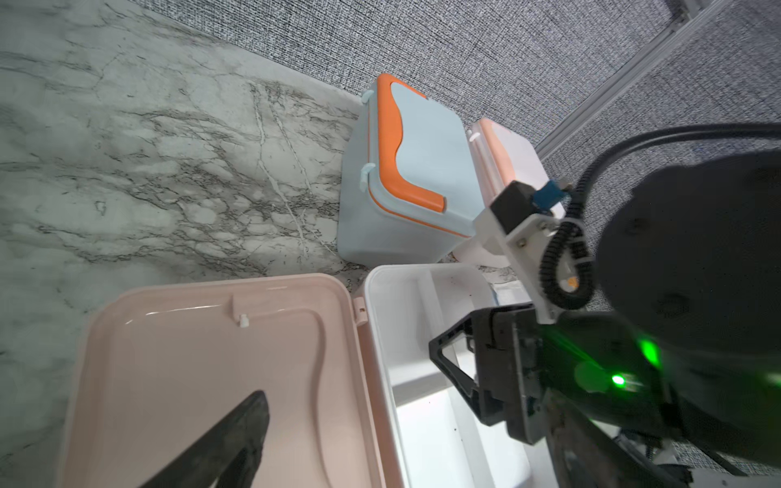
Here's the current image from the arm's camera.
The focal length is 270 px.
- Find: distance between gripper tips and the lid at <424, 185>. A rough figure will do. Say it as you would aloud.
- Two hundred thirty-three millimetres
